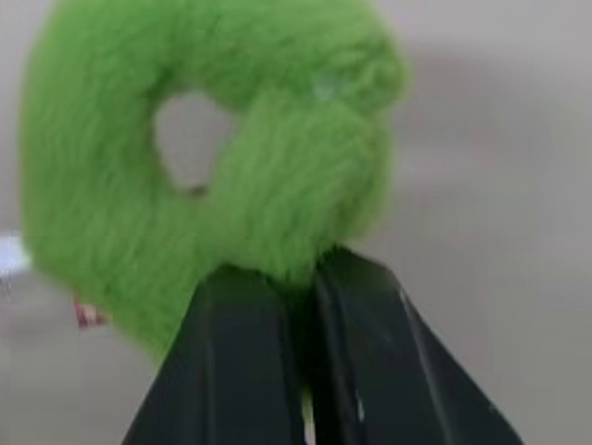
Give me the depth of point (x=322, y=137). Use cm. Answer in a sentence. The depth of point (x=322, y=137) is 9.1 cm.
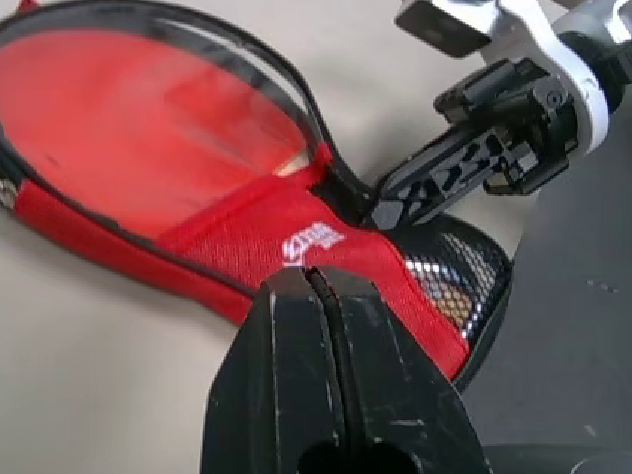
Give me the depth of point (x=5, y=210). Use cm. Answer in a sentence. The depth of point (x=5, y=210) is 22.4 cm.
